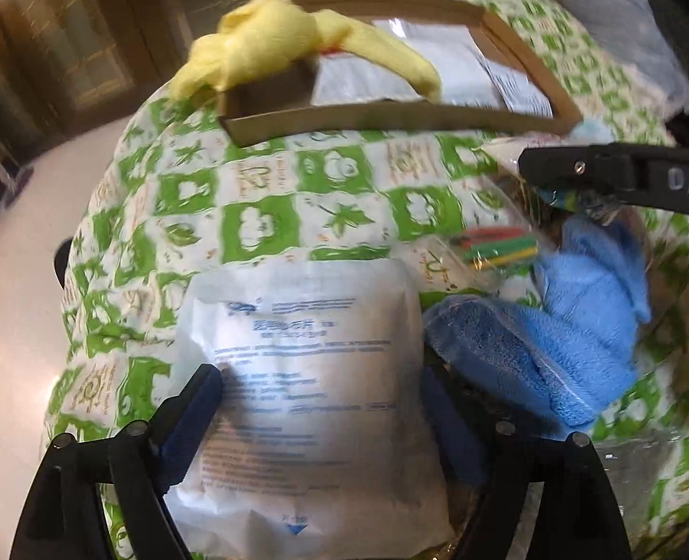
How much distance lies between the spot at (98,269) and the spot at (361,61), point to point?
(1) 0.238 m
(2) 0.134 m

1

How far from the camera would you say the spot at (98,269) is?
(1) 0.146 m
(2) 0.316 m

1

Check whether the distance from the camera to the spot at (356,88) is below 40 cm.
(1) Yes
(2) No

1

